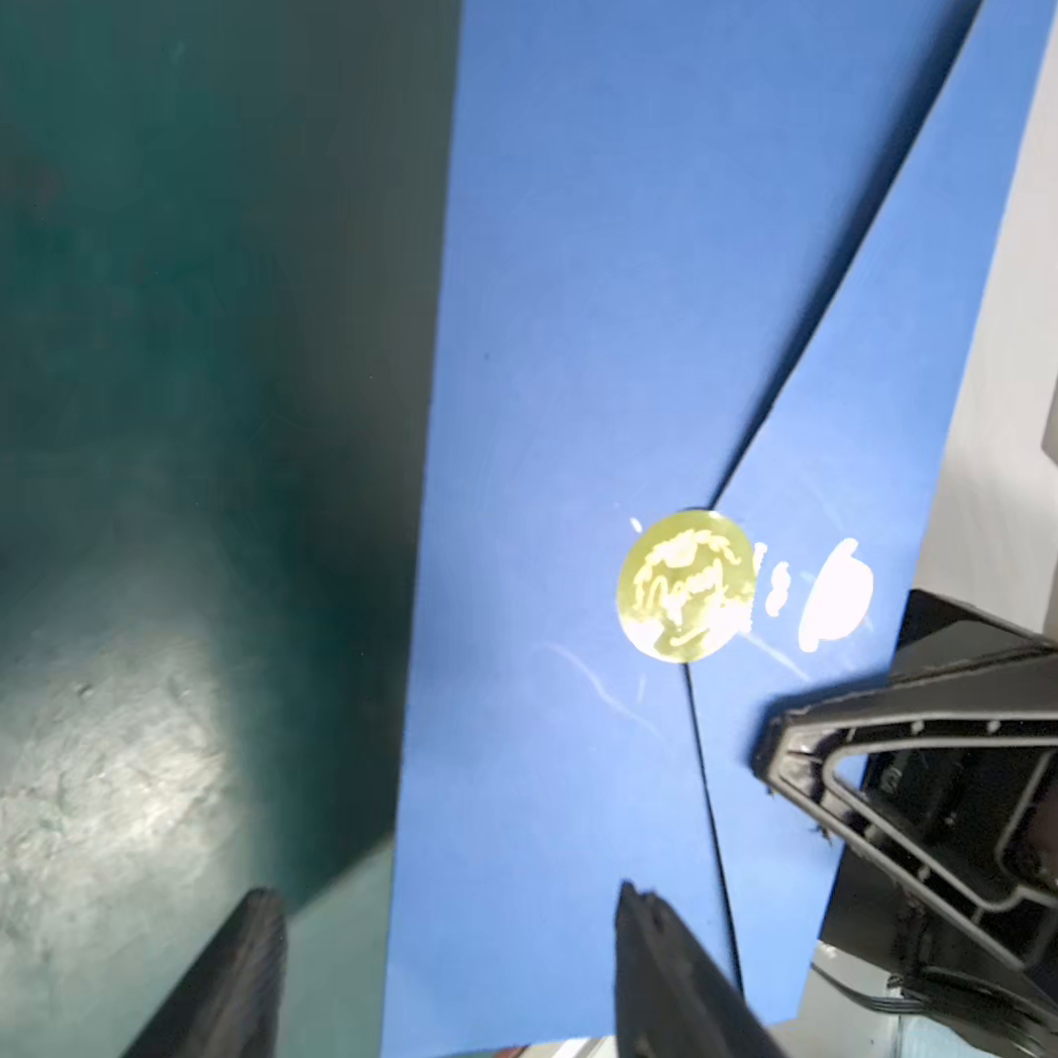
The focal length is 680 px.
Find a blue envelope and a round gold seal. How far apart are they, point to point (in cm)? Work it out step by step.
Blue envelope: pixel (600, 328), depth ≈ 11.9 cm
Round gold seal: pixel (688, 586), depth ≈ 13.9 cm
Gap in the image plane ≈ 4.9 cm
Depth gap = 13.9 - 11.9 = 2.0 cm
Straight-line distance = √(gap in the image plane² + depth gap²) = √(4.9² + 2.0²) = 5.3 cm
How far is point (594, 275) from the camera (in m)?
0.116
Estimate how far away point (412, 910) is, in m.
0.139
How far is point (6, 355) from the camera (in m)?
0.125
